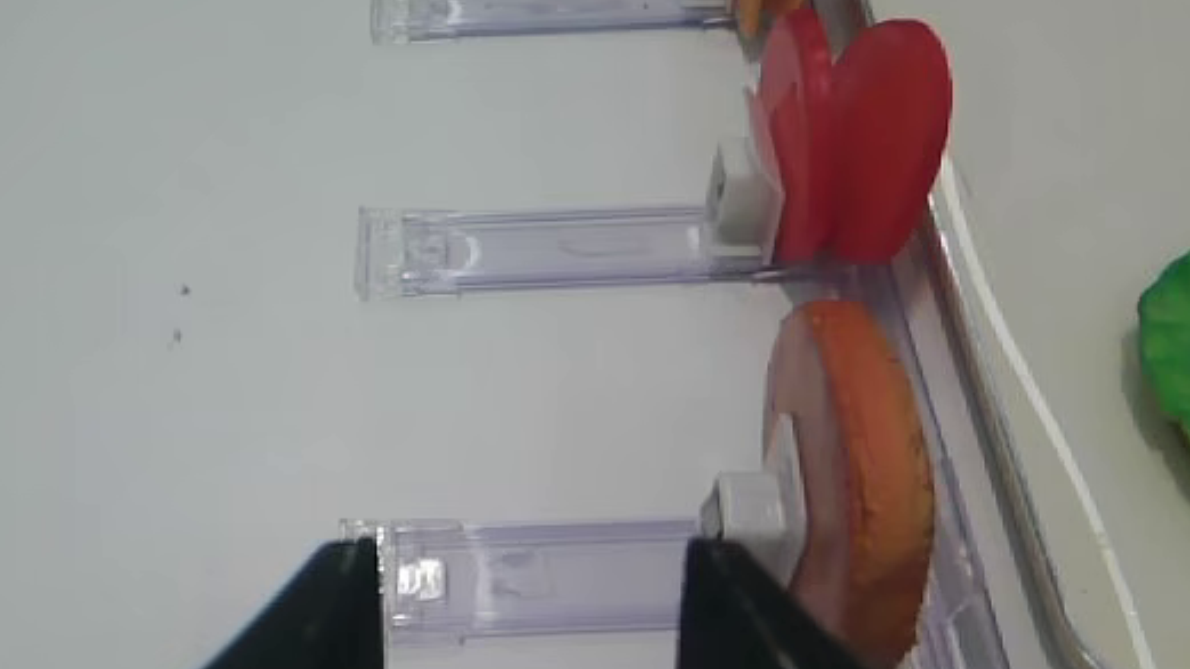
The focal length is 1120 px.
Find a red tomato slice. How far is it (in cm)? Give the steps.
Pixel: (894, 78)
Opposite edges: (889, 259), (892, 22)
Size in pixels = sqrt((892 - 889)^2 + (259 - 22)^2) = 237 px
Physical size ≈ 7.2 cm
Distance = focal length * physical size / size in pixels = 1120 * 7.2 / 237 = 34.0 cm
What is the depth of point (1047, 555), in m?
0.323
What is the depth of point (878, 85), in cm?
33.5
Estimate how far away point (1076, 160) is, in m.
0.423
